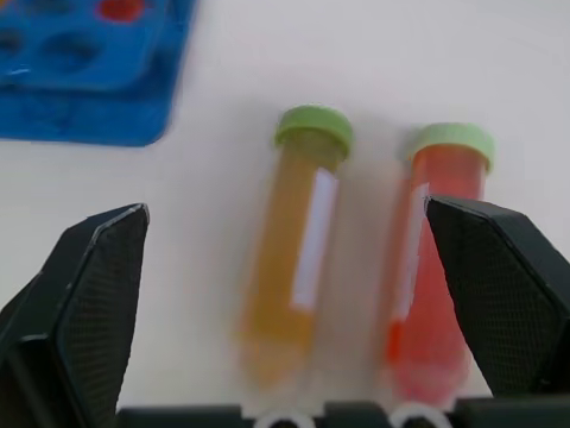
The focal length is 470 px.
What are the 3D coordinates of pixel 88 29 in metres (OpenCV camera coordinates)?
(-0.088, -0.083, 0.201)

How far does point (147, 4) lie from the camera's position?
209 millimetres

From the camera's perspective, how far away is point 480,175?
0.194 meters

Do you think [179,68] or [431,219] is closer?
[431,219]

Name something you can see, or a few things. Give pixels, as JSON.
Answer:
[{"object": "red tube", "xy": [428, 258]}]

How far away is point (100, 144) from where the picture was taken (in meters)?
0.224

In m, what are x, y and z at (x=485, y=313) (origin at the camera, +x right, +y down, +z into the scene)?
(0.034, 0.017, 0.083)

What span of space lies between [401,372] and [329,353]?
0.094ft

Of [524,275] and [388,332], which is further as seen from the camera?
[388,332]

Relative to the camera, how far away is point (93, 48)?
7.75 inches

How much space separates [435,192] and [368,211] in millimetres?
31

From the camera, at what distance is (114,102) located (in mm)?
215

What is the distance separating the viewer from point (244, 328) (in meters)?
0.179

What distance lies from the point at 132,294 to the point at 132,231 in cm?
1.2

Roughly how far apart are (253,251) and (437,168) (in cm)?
8.3

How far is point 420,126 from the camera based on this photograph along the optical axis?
0.227 meters

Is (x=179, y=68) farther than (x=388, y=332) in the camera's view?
Yes

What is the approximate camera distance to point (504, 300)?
0.077 meters
